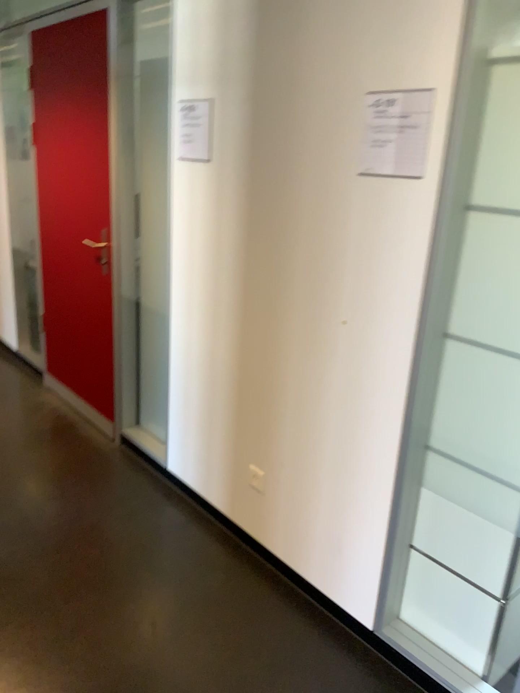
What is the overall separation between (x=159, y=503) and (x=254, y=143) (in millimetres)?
1580

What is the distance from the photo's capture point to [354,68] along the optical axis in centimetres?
161

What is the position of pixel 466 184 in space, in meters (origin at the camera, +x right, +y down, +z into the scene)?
(0.51, -0.39, 1.44)

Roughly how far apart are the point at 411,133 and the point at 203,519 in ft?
5.76

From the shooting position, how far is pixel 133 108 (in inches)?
105

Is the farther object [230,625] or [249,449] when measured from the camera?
[249,449]

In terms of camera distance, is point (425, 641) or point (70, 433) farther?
point (70, 433)

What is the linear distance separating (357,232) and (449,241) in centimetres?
30

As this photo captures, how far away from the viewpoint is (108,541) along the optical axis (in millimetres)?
2299

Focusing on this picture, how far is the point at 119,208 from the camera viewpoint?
277 cm

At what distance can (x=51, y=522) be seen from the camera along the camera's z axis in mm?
2391

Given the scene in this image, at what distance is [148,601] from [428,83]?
1833 millimetres

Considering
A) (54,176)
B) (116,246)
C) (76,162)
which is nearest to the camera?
(116,246)

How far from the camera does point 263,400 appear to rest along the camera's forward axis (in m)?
2.16

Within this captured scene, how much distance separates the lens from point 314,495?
79.4 inches

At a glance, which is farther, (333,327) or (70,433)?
(70,433)

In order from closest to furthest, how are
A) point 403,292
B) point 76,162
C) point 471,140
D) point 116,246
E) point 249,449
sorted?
point 471,140 < point 403,292 < point 249,449 < point 116,246 < point 76,162

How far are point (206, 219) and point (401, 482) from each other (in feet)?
4.03

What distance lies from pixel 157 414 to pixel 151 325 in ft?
1.59

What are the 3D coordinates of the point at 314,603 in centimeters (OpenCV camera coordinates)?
(20, 94, 206)

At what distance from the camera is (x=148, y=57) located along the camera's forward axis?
258 cm

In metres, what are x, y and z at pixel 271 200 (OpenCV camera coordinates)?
(0.04, -0.47, 1.96)

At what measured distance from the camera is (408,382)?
162cm
